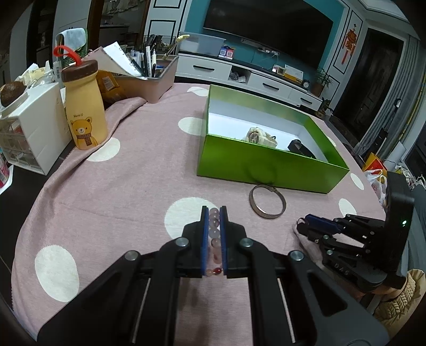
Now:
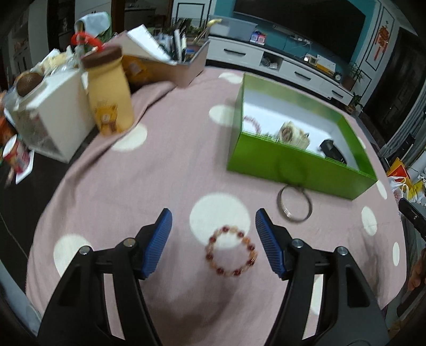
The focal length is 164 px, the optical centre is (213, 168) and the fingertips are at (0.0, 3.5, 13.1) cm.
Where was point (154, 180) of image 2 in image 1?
[129, 187]
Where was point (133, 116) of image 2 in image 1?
[107, 130]
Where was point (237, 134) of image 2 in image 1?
[204, 137]
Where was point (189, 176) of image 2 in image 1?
[161, 182]
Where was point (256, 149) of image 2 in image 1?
[224, 151]
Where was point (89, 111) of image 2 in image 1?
[66, 125]
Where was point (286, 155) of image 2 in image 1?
[254, 155]
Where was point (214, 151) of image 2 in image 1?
[184, 158]
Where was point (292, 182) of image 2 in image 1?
[263, 182]
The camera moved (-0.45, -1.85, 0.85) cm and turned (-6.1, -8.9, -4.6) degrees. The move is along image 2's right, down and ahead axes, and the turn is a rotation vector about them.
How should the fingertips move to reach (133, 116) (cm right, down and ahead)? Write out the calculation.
Same point in image 1: (107, 130)
Lens distortion: too large to triangulate
Depth by eye: about 25.1 cm
Right of the camera: about -13.8 cm
Down from the camera: about -9.1 cm
From the fingertips = (right, down, depth) - fingertips = (-13.8, -9.1, 25.1) - (0.0, 3.5, 13.1) = (-13.8, -12.6, 12.0) cm
Would the fingertips close on that exact spot? no
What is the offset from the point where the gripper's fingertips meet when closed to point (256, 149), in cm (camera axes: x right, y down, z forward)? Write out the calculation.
Same point in image 1: (224, 151)
Lens distortion: small
Without the rotation = (224, 151) rotated by (6.1, 8.9, 4.6) degrees = (253, 134)
Shift in y = 134 - 149 = -15 px
Pixels from centre = 134 - 168 = -34 px
Depth = (focal length * move down - pixels from centre * move ahead) / shift = (164 * (-1.85) - (-34) * 0.85) / (-15) = (-303.4 - (-28.9)) / (-15) = -274.5 / (-15) = 18.3 cm
Right of the camera: about 5.0 cm
Down from the camera: about -2.2 cm
From the fingertips = (right, down, depth) - fingertips = (5.0, -2.2, 18.3) - (0.0, 3.5, 13.1) = (5.0, -5.7, 5.2) cm
Would the fingertips close on that exact spot? no
